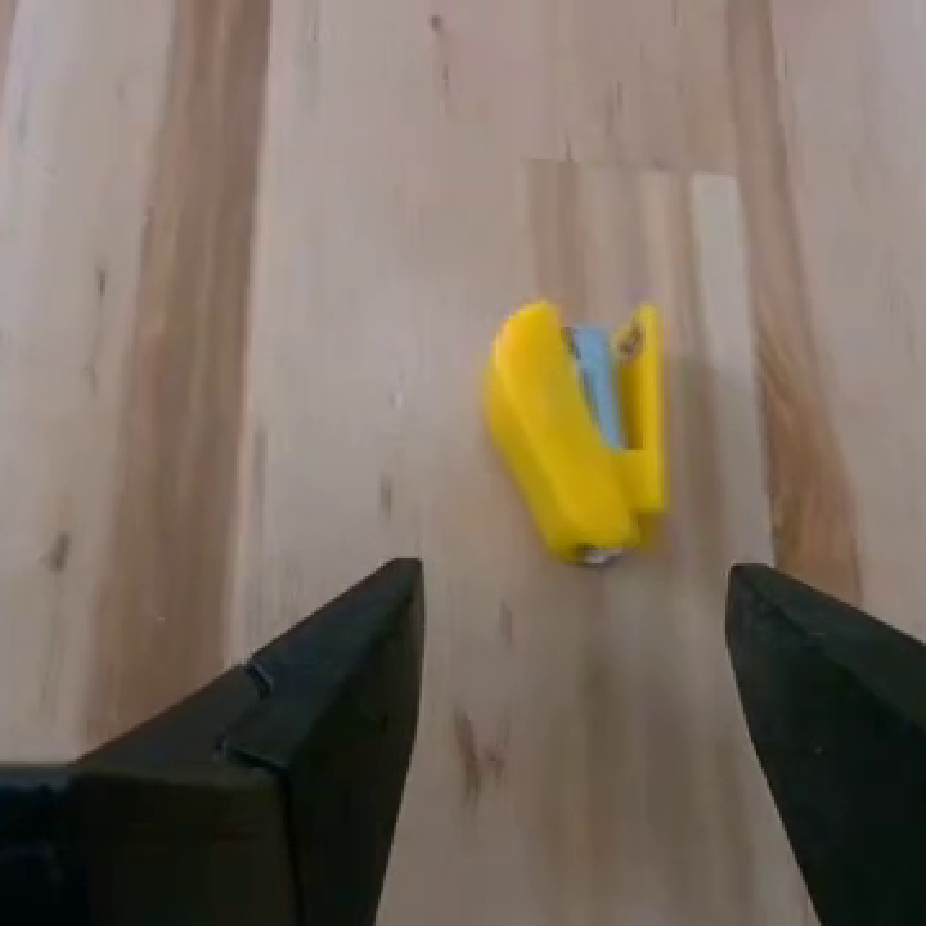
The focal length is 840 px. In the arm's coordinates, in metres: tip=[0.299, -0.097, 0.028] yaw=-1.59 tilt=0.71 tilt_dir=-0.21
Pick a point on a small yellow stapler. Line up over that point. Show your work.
Small yellow stapler: pixel (577, 435)
Where the gripper would land: (542, 647)
Error right in the picture ≈ 0.002 m
Error up in the picture ≈ 0.029 m
Picture right, in the arm's axes = (cos(yaw), sin(yaw)) = (cos(-1.59), sin(-1.59)) = (-0.019, -1.000)
Picture up, in the arm's axes = (-sin(yaw), cos(yaw)) = (1.000, -0.019)
Move = error right × picture right + error up × picture up = 0.002 × (-0.019, -1.000) + 0.029 × (1.000, -0.019) = (0.029, -0.003) m
New position = tip + move = (0.299, -0.097) + (0.029, -0.003) = (0.328, -0.100) m
Length of the move = √(0.029² + (-0.003)²) = 0.029 m
Lined up already (within 0.02 m)? 0.029 ≥ 0.02, so no
